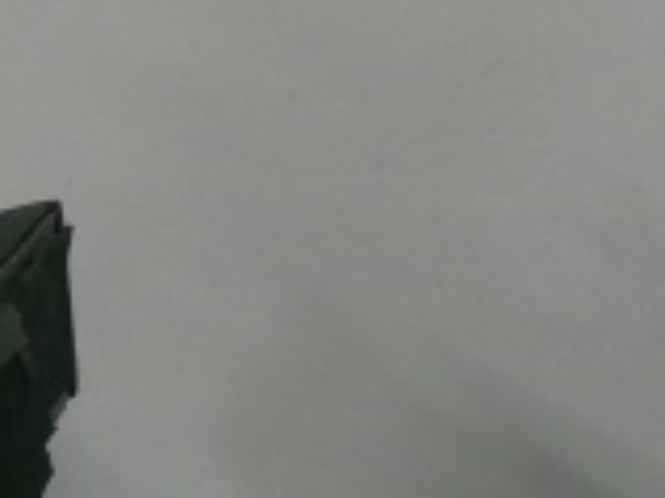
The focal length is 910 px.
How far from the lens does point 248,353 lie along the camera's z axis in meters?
0.136

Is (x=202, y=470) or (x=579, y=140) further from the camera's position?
(x=579, y=140)

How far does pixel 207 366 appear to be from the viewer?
0.135 m

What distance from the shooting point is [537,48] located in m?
0.163

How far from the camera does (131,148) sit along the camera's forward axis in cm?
15.2

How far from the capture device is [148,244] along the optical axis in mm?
144

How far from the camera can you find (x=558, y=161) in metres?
0.153

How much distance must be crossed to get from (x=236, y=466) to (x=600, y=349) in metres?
0.056

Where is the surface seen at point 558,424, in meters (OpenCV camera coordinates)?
(0.032, 0.025, 0.132)

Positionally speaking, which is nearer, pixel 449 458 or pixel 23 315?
pixel 23 315

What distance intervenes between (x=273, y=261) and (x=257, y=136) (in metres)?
0.024

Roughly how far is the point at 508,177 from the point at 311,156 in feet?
0.108

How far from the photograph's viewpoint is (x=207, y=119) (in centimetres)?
15.5

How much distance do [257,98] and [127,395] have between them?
0.056 m

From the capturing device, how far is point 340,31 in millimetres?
165

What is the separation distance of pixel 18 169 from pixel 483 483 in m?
0.089

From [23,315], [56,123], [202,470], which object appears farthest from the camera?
[56,123]

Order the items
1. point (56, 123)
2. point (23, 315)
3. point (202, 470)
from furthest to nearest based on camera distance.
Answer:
point (56, 123) > point (202, 470) > point (23, 315)

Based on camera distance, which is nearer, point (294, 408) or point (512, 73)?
point (294, 408)

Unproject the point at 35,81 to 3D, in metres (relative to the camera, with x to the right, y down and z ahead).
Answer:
(-0.052, -0.030, 0.158)

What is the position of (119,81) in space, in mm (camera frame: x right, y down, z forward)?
(-38, -30, 159)

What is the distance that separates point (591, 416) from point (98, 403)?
71 mm

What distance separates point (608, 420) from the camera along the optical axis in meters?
0.133
